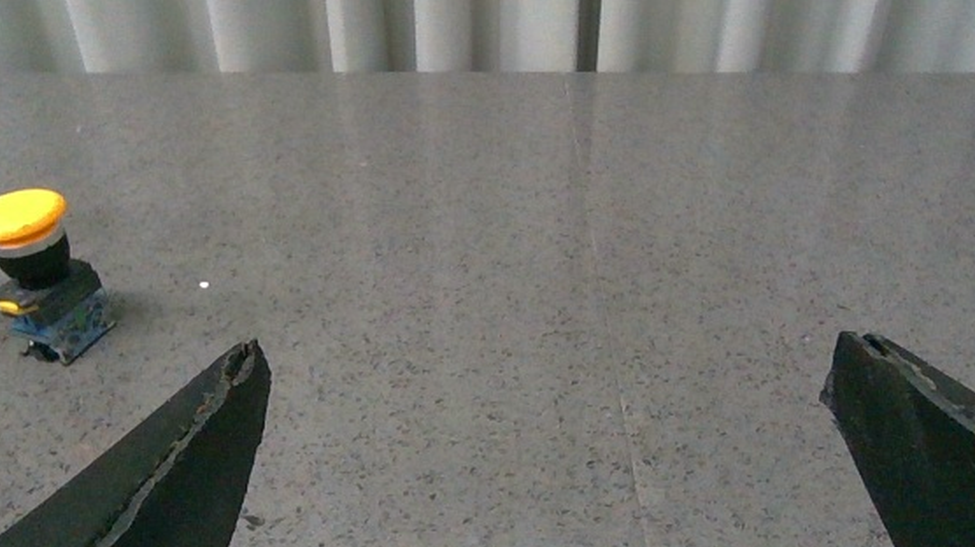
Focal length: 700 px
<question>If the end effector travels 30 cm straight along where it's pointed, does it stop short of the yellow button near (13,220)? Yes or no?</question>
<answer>No</answer>
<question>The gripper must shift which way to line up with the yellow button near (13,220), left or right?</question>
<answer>The yellow button near (13,220)? left.</answer>
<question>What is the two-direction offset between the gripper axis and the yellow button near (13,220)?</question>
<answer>You'd move 20.3 cm to the left and 8.4 cm down.</answer>
